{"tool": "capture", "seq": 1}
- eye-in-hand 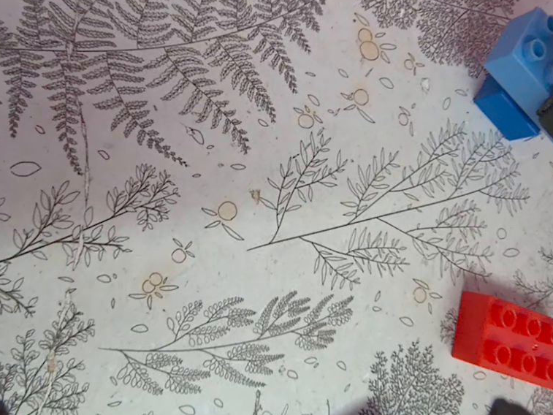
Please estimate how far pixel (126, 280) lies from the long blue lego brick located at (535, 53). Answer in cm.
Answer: I'd say 20.6 cm.
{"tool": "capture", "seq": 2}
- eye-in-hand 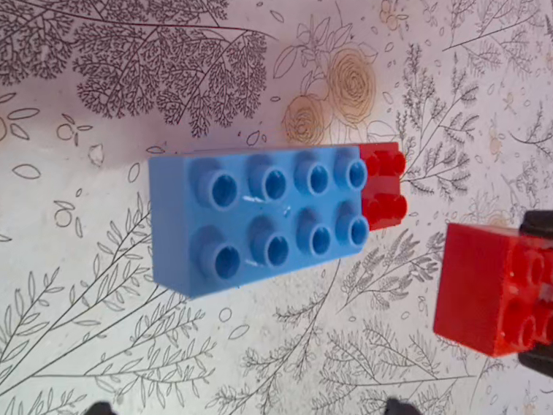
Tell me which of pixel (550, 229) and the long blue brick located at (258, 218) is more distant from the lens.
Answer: Probably pixel (550, 229).
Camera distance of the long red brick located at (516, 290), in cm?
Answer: 14.9 cm or so.
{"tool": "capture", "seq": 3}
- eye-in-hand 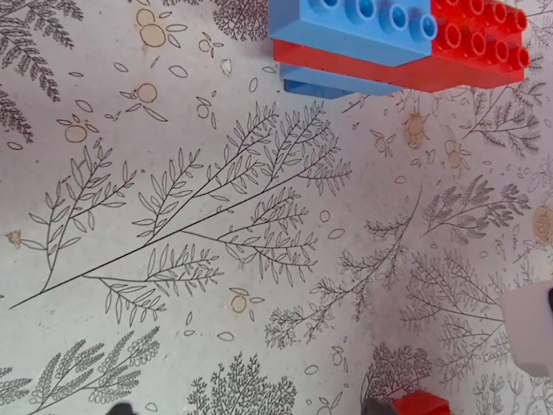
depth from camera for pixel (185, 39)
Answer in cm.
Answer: Its depth is about 21.5 cm.
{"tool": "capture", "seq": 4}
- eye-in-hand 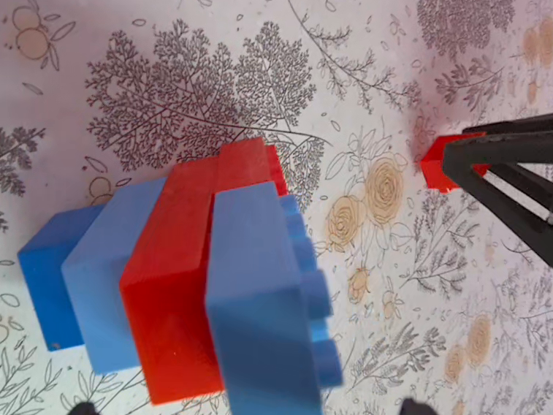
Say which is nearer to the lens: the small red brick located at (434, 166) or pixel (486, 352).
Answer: The closer one is the small red brick located at (434, 166).
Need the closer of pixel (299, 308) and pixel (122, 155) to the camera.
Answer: Pixel (299, 308) is the nearer one.
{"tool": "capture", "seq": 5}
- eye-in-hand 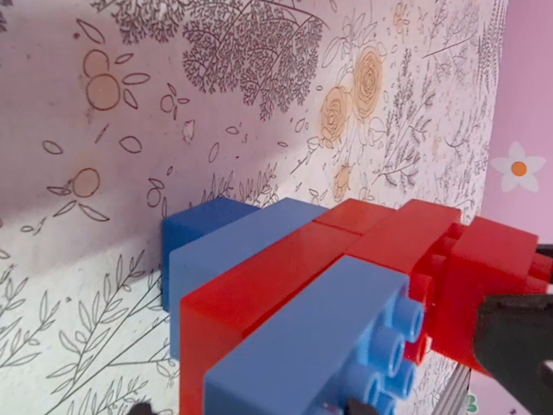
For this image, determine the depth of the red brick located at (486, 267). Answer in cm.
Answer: It's 14.2 cm away.
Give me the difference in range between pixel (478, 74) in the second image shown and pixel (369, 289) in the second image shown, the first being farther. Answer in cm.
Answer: Just about 5.9 cm.
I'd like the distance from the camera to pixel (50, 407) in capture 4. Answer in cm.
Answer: The camera is 18.2 cm from pixel (50, 407) in capture 4.
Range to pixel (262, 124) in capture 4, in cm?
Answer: About 23.3 cm.
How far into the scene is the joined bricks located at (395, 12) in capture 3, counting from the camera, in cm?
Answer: About 17.4 cm.
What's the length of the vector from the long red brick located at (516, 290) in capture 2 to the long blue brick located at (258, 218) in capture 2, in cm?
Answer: It comes to 7.9 cm.
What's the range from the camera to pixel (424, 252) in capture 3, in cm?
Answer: About 30.0 cm from the camera.
